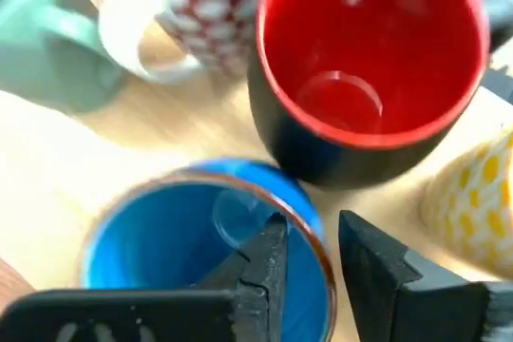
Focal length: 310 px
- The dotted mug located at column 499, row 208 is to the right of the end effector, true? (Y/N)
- Y.
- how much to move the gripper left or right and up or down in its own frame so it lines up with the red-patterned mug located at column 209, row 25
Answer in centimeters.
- Left 4.9 cm and up 7.0 cm.
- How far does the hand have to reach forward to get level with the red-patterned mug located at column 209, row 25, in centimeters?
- Approx. 7.4 cm.
